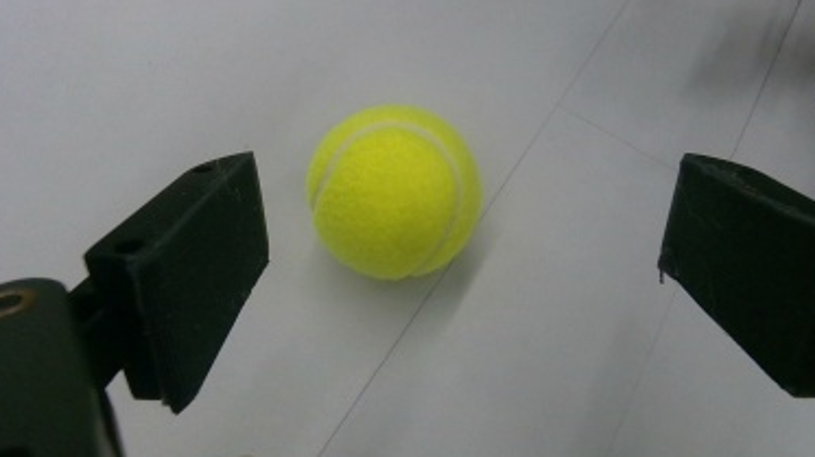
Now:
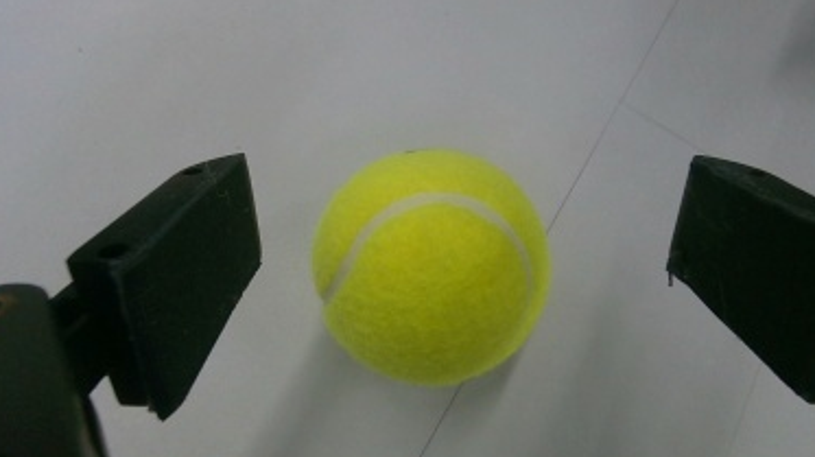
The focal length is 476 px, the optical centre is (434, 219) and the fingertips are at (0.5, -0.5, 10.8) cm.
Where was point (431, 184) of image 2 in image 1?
[398, 117]
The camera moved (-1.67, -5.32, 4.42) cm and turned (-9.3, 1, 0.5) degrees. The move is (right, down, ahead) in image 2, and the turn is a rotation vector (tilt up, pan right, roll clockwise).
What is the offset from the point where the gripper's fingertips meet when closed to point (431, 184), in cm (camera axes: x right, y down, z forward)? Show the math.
In image 1: (398, 117)
Lens distortion: small
Corrected for the turn = (398, 117) rotated by (9.3, -1, -0.5) degrees = (386, 33)
Disparity in y = 33 - 184 = -151 px
Pixels from centre = 33 - 219 = -186 px
Depth = (focal length × move down - pixels from centre × move ahead) / disparity = (476 × (-5.32) - (-186) × 4.42) / (-151) = (-2532.32 - (-822.12)) / (-151) = -1710.2 / (-151) = 11.3 cm
Right of the camera = (x - centre x) × depth / focal length = (431 - 434) × 11.3 / 476 = -0.1 cm
Down from the camera = (y - centre y) × depth / focal length = (184 - 219) × 11.3 / 476 = -0.8 cm
From the fingertips = (right, down, depth) - fingertips = (-0.1, -0.8, 11.3) - (0.5, -0.5, 10.8) = (-0.6, -0.3, 0.5) cm
Between the fingers? maybe
